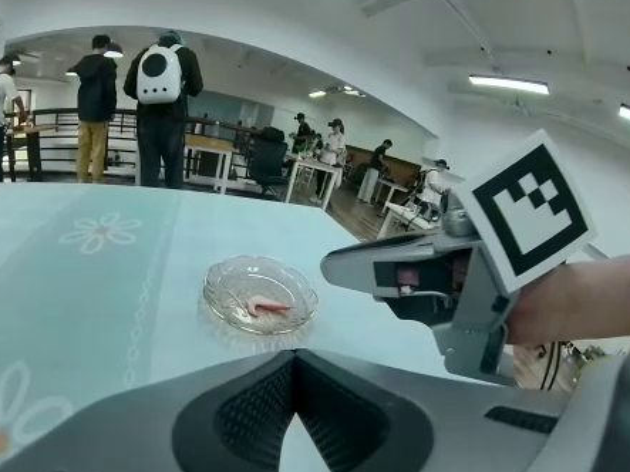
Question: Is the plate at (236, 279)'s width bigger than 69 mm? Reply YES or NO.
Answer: YES

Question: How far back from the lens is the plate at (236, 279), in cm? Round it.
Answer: approx. 31 cm

